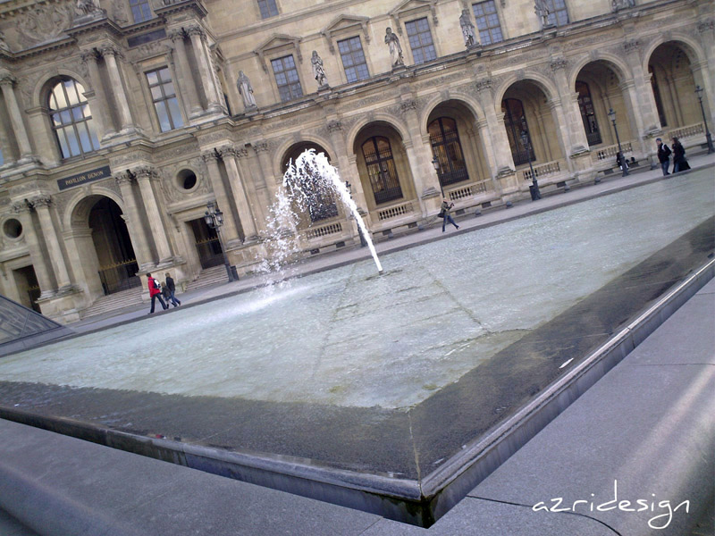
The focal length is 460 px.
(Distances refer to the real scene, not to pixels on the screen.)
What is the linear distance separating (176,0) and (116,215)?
48.5ft

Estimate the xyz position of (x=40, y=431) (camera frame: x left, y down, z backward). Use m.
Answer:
(2.65, 1.36, -3.87)

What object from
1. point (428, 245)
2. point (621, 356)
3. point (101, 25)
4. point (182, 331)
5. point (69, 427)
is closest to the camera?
point (621, 356)

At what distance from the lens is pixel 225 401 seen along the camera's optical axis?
11.8 feet

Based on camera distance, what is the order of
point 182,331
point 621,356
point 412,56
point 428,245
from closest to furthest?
point 621,356 → point 182,331 → point 428,245 → point 412,56

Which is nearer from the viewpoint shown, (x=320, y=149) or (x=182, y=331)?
(x=182, y=331)

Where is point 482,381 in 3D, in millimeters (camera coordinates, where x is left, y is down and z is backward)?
(-715, 648, -2658)

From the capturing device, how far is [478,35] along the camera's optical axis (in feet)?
95.9

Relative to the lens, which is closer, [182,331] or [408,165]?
[182,331]

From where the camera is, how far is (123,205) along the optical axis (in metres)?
27.0

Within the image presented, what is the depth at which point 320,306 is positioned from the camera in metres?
8.45

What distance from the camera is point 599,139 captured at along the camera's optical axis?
3147 cm

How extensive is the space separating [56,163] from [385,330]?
29.9m

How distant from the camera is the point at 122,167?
26.2 metres

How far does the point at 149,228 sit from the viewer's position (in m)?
27.4

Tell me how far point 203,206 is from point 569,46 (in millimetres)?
23839

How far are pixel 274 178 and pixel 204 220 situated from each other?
6368 mm

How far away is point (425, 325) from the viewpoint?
4.94 metres

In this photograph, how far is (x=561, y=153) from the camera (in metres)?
29.6

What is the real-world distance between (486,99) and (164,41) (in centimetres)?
1934

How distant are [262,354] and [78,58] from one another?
29665 millimetres

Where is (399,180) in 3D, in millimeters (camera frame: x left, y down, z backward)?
(-2867, -5945, -31297)

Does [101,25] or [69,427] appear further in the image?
[101,25]
